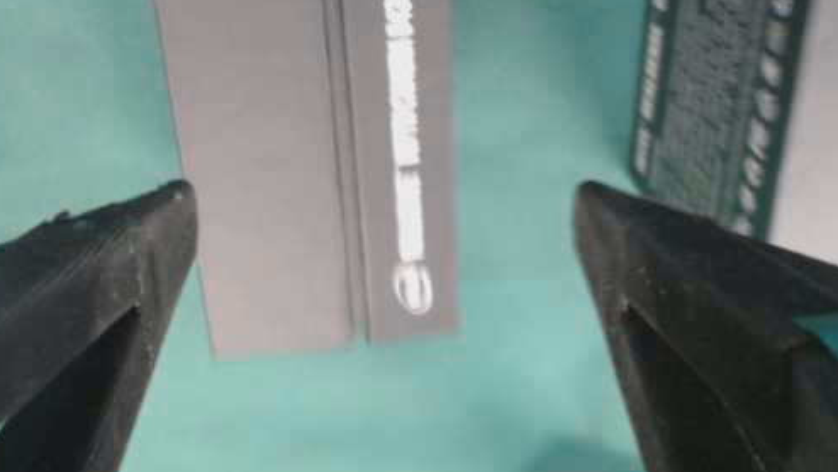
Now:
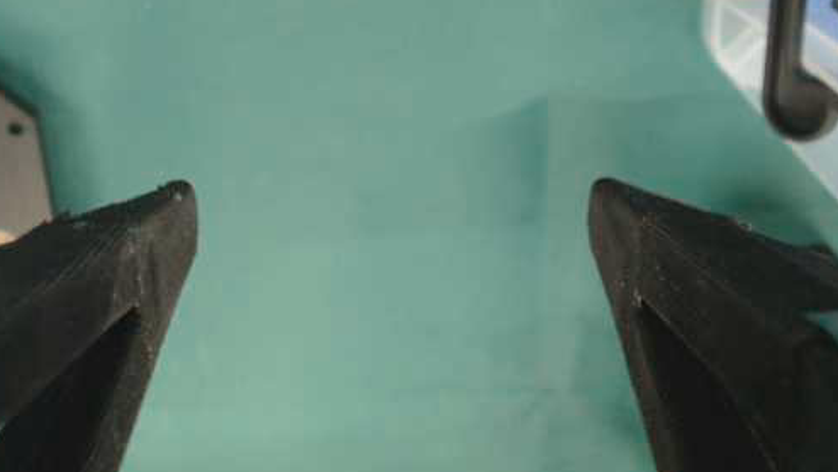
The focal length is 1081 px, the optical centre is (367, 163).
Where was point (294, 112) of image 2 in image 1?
out of view
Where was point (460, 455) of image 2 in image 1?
out of view
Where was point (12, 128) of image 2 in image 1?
out of view
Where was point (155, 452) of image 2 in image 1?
out of view
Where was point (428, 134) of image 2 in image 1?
out of view
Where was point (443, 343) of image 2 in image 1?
out of view
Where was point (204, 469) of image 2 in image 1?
out of view
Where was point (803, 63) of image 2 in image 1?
out of view
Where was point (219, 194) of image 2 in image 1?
out of view
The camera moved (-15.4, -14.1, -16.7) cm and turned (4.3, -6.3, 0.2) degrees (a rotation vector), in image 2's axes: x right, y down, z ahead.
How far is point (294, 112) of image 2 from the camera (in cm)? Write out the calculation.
In image 1: out of view, so can't triangulate
Depth: about 38.9 cm
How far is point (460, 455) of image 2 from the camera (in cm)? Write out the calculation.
In image 1: out of view, so can't triangulate
Depth: about 45.4 cm
